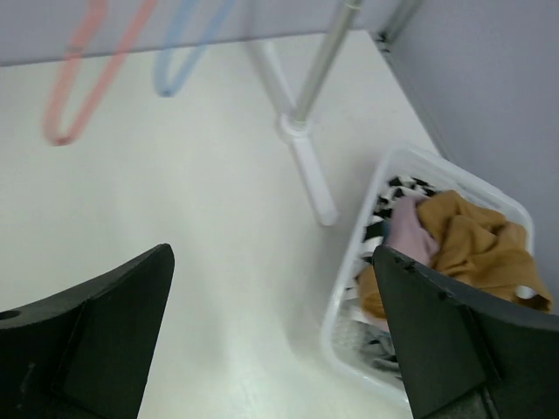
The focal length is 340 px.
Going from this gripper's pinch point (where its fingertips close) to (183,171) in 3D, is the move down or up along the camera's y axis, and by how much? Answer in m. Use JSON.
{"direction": "up", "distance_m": 0.084}

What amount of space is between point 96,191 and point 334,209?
0.358 meters

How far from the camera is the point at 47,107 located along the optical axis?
1.695ft

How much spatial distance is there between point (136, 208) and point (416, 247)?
1.265 ft

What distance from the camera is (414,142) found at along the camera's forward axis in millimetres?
675

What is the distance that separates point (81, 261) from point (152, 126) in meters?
0.235

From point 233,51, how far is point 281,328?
513 mm

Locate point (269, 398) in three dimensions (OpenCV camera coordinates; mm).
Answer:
(-15, 242, 440)

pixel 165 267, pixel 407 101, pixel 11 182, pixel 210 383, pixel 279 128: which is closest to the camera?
pixel 165 267

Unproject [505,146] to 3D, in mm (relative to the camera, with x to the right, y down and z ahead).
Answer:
(426, -126, 639)

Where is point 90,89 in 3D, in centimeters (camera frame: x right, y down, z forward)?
(-30.8, -20.0, 54.6)

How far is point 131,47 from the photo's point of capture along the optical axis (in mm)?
574

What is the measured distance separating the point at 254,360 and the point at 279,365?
36mm

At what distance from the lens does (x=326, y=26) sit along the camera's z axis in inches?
27.68

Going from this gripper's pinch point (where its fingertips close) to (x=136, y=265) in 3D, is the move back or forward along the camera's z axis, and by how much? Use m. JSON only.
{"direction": "back", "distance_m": 0.033}

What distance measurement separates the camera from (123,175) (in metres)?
0.505

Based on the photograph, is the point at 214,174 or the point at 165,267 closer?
the point at 165,267

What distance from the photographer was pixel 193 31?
23.28 inches

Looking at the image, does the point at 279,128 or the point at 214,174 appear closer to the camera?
the point at 214,174

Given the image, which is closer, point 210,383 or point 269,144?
point 210,383

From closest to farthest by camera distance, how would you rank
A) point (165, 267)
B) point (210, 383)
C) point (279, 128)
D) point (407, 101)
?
point (165, 267)
point (210, 383)
point (279, 128)
point (407, 101)

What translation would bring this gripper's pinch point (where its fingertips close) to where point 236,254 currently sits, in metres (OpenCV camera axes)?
(-0.064, 0.042, 0.352)

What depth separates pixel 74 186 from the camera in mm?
482

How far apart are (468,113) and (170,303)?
2.178 feet

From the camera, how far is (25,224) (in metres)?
0.447

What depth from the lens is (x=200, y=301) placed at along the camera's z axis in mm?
465

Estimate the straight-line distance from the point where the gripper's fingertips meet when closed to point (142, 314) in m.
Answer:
0.058
